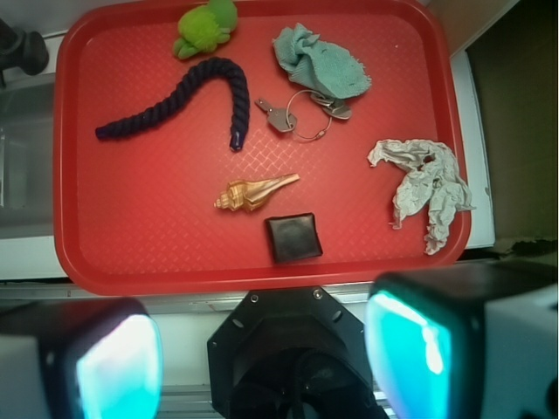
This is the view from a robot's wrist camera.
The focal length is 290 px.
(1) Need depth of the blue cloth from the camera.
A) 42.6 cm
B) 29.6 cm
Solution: B
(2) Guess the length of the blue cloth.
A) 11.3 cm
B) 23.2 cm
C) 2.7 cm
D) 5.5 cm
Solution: A
